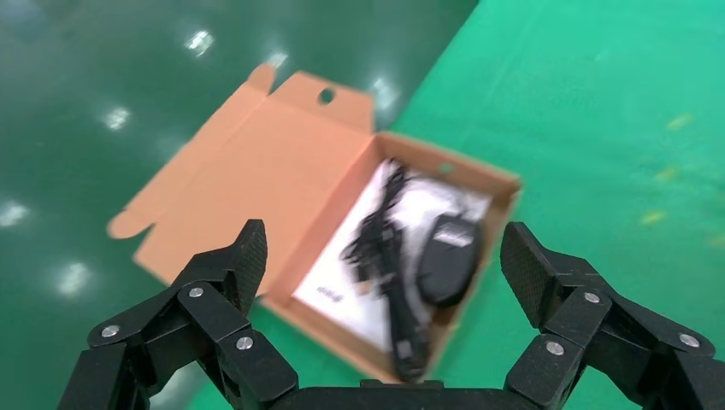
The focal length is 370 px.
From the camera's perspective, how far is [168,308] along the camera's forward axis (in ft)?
0.340

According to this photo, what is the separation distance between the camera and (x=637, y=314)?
0.321 ft

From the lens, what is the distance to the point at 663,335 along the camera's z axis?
0.297 ft

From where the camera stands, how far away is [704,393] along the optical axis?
74mm

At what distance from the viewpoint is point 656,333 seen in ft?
0.299

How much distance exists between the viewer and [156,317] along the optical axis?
0.098 m

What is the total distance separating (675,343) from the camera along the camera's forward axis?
0.287 ft

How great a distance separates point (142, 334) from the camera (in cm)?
9.2
